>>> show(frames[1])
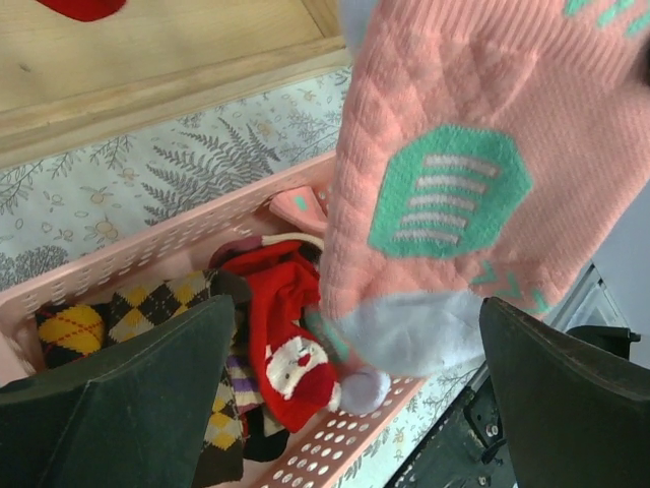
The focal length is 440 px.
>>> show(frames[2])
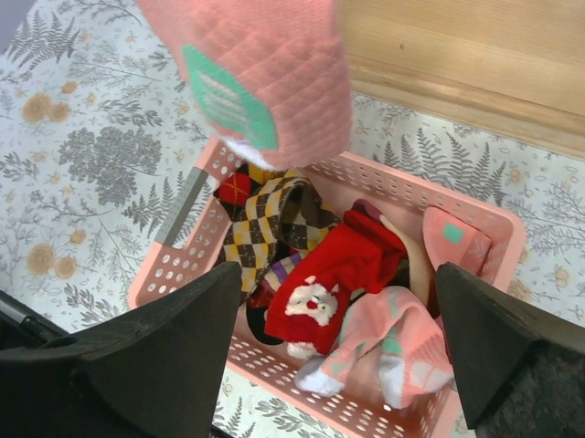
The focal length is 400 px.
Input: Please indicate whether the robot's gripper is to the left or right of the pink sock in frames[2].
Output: left
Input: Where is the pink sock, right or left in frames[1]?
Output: right
